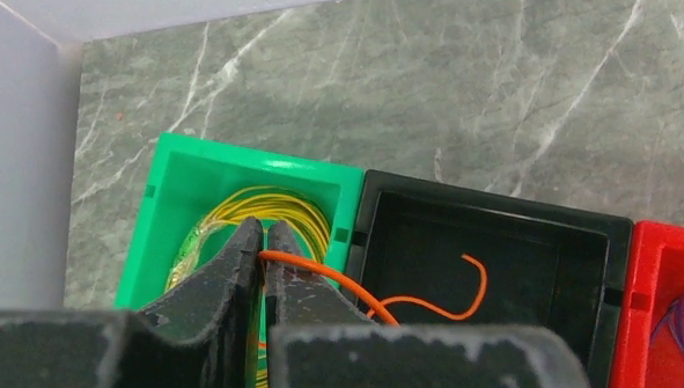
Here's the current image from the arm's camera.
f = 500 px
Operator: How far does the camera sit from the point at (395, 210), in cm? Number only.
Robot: 30.0
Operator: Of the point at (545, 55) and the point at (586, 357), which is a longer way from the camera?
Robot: point at (545, 55)
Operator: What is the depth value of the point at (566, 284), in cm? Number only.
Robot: 28.2
